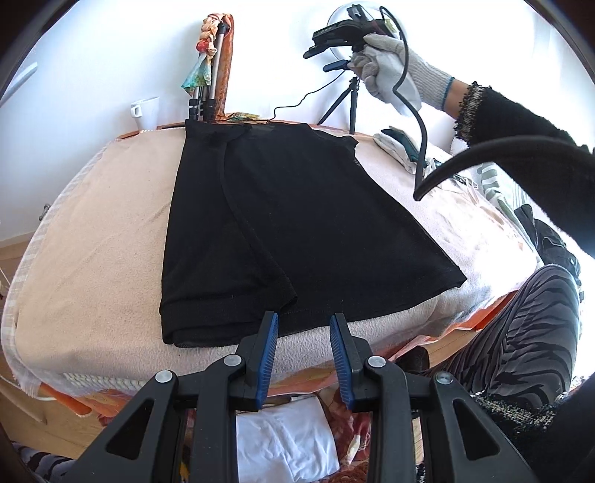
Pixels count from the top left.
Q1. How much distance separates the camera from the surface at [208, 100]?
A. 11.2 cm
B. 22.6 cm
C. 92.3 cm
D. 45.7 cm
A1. D. 45.7 cm

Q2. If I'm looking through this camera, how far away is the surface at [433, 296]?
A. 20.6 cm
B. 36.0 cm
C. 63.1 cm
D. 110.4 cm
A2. A. 20.6 cm

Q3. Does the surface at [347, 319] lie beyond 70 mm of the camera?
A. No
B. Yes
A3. B. Yes

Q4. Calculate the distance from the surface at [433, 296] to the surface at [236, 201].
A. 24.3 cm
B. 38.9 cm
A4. A. 24.3 cm

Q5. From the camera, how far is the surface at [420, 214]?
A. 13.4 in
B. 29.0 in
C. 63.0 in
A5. A. 13.4 in

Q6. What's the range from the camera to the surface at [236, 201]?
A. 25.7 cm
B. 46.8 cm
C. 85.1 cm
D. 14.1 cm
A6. A. 25.7 cm

